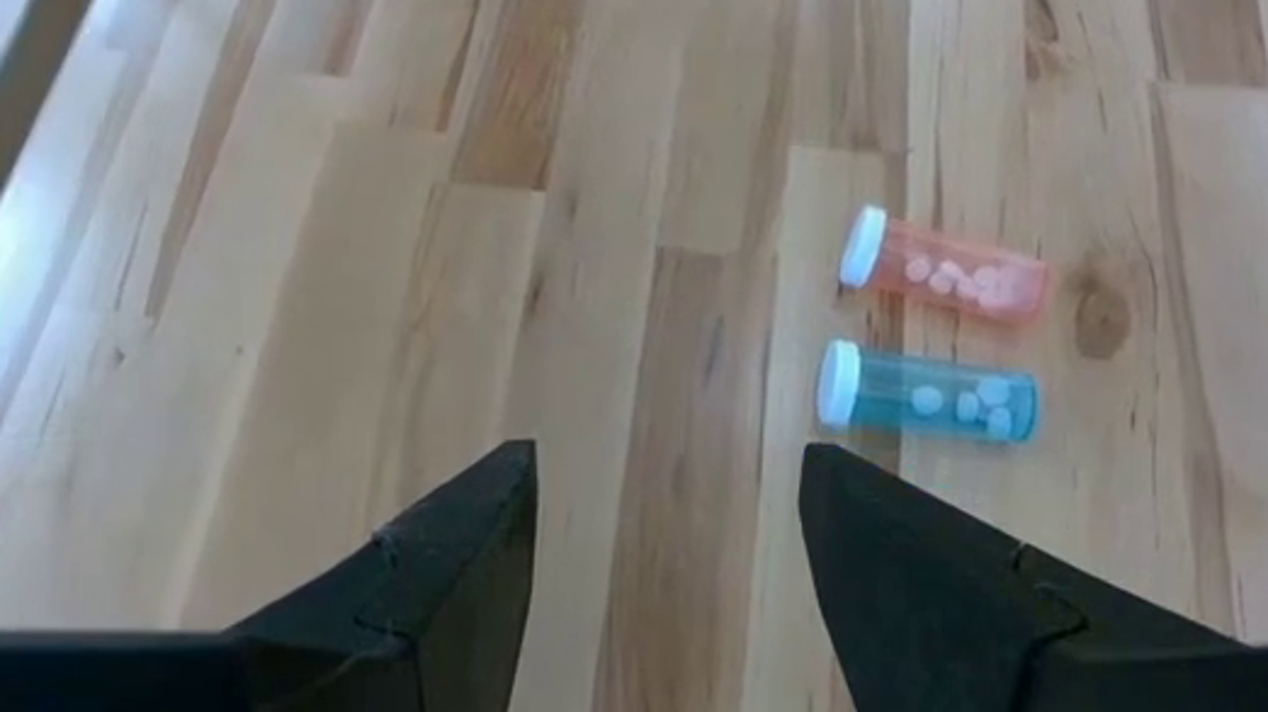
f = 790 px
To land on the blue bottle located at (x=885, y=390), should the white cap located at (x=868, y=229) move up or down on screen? down
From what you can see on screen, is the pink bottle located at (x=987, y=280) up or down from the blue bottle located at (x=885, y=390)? up
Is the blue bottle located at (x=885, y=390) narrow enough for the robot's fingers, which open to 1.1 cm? No.
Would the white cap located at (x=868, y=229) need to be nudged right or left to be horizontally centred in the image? left
